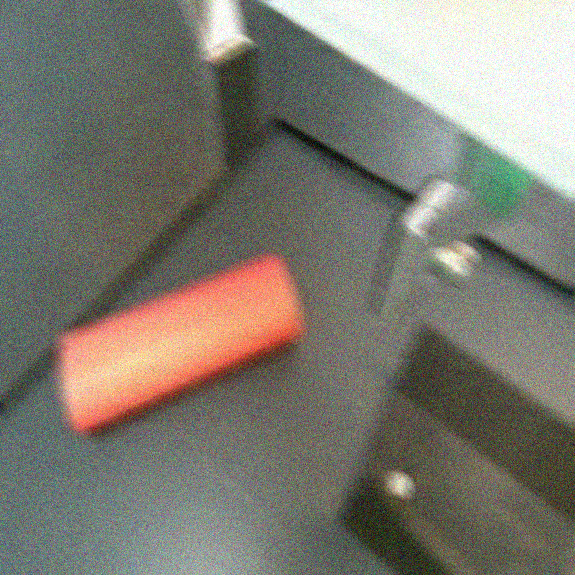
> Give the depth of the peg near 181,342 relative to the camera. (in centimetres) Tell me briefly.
Roughly 22.4cm.
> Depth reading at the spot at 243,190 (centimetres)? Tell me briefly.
Depth: 34.3cm.
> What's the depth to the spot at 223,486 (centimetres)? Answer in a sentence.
It's roughly 21.9cm from the lens.
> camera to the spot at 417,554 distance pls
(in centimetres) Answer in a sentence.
I'd say 16.4cm.
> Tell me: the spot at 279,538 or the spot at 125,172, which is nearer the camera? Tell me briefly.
Closer: the spot at 279,538
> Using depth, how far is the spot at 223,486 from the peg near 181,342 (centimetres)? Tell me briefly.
Just about 7.3cm.
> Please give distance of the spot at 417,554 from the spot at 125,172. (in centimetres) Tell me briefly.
~27.7cm
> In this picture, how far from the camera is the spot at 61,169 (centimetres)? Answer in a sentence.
I'd say 25.3cm.
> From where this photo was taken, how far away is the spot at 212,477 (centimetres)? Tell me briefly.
Maybe 22.1cm.
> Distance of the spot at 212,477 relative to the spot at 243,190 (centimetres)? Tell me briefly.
Somewhere around 20.3cm.
